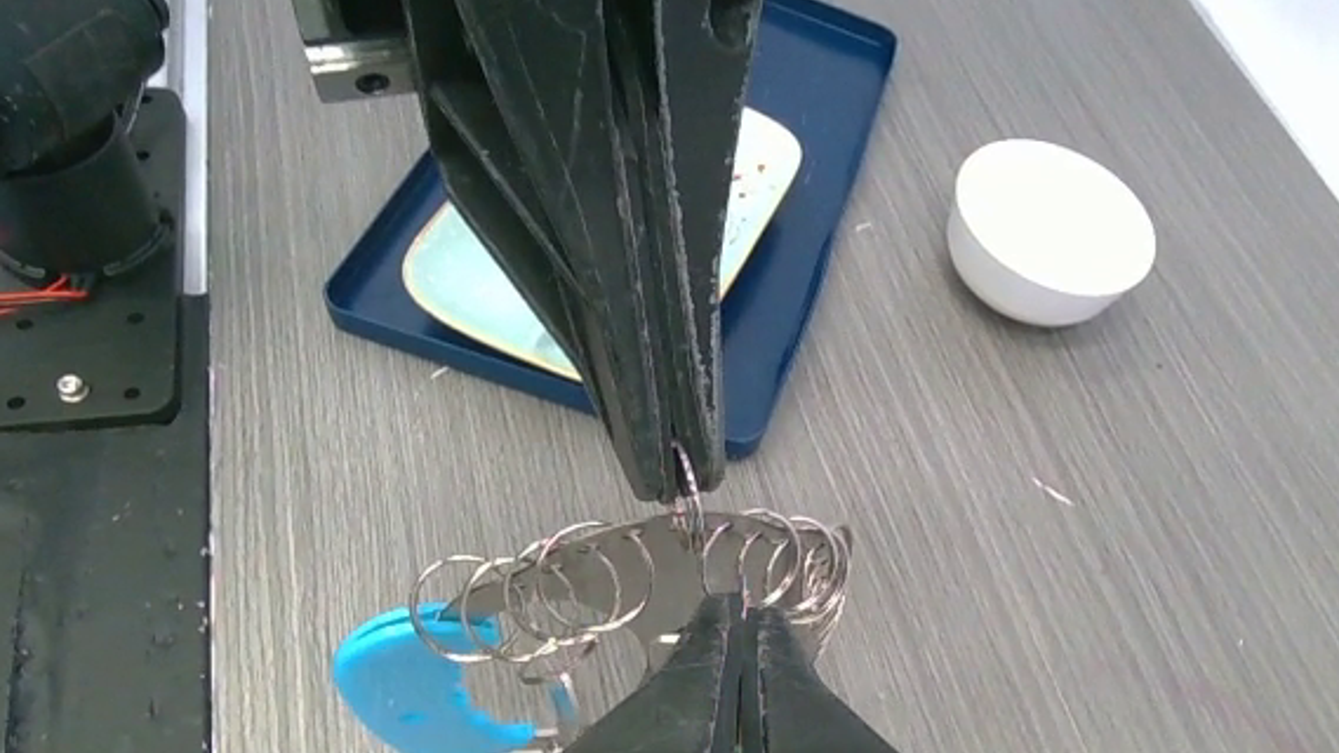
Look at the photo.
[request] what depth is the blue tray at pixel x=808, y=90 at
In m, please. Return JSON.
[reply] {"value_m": 0.566}
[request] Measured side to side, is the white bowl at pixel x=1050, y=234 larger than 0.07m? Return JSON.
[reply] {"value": true}
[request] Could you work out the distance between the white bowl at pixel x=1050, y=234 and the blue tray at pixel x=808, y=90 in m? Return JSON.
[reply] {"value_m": 0.178}
